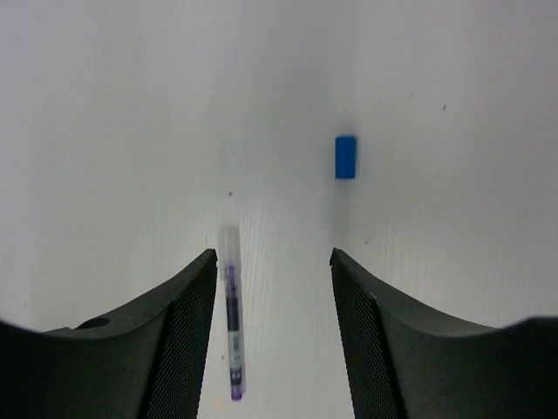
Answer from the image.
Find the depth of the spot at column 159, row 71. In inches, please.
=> Maybe 11.2 inches.
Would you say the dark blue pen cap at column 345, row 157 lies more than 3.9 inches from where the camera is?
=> yes
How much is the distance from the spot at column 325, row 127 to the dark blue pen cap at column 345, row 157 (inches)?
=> Approximately 1.2 inches.
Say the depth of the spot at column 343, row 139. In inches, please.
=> I'd estimate 9.8 inches.
